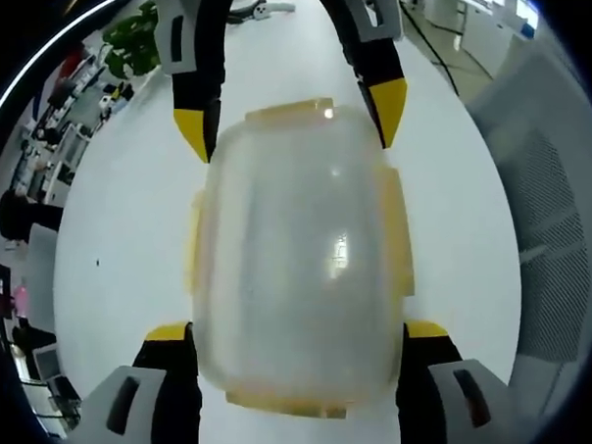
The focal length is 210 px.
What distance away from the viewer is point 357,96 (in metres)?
0.208

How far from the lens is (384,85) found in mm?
87

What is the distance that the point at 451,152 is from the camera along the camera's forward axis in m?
0.162

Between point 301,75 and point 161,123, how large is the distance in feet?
0.881

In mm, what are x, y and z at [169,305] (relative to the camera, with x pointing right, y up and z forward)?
(-136, -88, 180)

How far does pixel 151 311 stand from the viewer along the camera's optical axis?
18.3 cm

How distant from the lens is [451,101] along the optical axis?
179 millimetres

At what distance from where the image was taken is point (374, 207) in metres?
0.133

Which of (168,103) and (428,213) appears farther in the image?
(168,103)

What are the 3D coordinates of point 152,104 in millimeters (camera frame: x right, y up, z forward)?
(-349, 289, 357)

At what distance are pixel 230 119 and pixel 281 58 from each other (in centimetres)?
15.9

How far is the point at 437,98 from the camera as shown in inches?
7.28

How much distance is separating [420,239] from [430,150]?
94 mm

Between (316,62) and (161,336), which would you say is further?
(316,62)

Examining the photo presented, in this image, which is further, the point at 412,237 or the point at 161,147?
the point at 161,147

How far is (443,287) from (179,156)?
33.4 centimetres

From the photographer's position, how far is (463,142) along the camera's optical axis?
161 mm

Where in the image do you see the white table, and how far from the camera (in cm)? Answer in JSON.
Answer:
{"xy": [125, 217], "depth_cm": 24.4}
